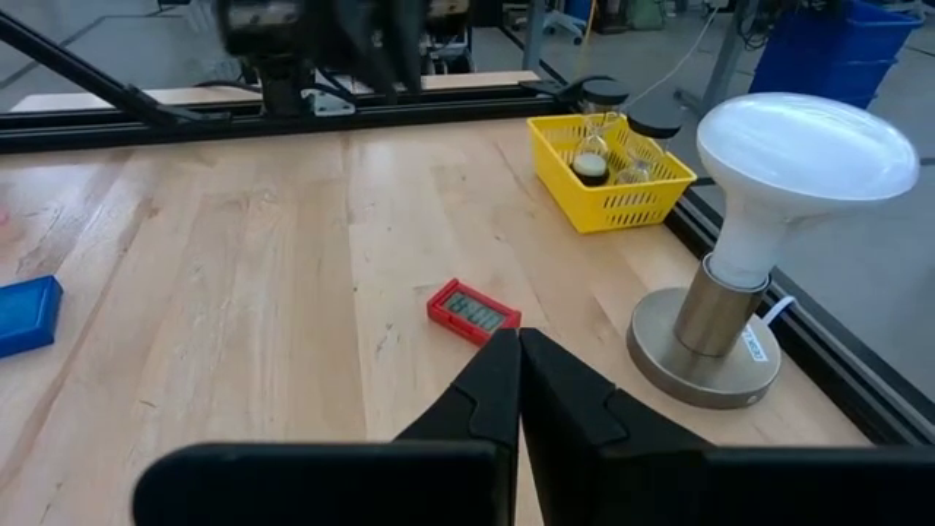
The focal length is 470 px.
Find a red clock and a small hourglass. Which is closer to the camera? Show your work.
Red clock: pixel (465, 311), depth ≈ 34.7 cm
Small hourglass: pixel (605, 94), depth ≈ 45.5 cm
Depths: 34.7 < 45.5
Closer to the camera: red clock
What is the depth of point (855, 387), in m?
0.30
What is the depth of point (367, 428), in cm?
28.5
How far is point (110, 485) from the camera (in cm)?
25.3
